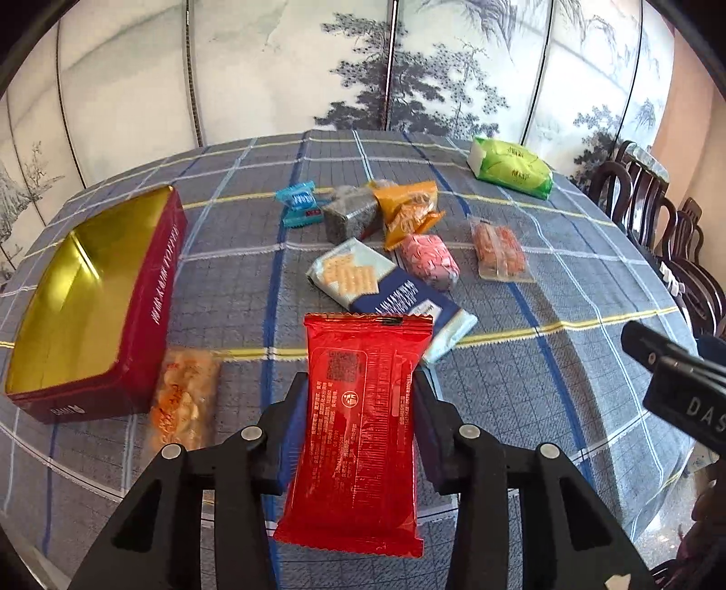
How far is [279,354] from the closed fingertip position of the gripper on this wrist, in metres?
0.072

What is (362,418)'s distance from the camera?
0.098 m

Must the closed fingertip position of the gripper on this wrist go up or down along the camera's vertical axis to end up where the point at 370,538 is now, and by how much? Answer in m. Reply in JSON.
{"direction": "down", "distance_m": 0.042}

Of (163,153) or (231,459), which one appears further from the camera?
(163,153)

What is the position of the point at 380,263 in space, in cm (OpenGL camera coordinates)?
(1.5, 3.5, -21.5)

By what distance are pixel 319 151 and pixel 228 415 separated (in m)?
0.419

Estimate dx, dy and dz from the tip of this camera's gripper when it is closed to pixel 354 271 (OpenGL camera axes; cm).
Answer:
(-0.5, 6.2, -7.8)

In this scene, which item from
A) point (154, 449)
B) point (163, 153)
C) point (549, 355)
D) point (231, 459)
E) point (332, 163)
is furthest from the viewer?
point (163, 153)

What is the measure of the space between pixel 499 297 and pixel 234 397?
0.724 ft

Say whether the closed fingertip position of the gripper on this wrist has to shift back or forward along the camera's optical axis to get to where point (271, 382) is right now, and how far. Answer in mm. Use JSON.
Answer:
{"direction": "forward", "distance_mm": 34}

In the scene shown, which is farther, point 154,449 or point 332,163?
point 332,163

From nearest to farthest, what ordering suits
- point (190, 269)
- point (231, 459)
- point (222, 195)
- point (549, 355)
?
point (231, 459) < point (549, 355) < point (190, 269) < point (222, 195)

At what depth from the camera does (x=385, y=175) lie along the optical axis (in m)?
0.357

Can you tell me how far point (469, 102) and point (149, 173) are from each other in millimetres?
818

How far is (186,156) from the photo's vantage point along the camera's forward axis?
43.1 cm

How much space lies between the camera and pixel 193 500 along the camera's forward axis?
5.2cm

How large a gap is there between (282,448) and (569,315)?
0.266 metres

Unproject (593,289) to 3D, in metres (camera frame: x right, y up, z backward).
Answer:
(0.273, 0.023, -0.244)

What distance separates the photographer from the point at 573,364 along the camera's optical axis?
0.593 ft

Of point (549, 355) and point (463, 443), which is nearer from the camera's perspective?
point (463, 443)

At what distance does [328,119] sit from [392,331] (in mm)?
684

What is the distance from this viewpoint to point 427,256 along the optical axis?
0.210 meters

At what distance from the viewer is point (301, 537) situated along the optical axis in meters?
0.070

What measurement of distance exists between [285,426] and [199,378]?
9.7 centimetres

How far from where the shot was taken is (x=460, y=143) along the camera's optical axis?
1.691ft

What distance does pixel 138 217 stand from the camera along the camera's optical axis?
0.725 feet

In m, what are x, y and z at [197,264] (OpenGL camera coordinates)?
(-0.155, 0.041, -0.229)
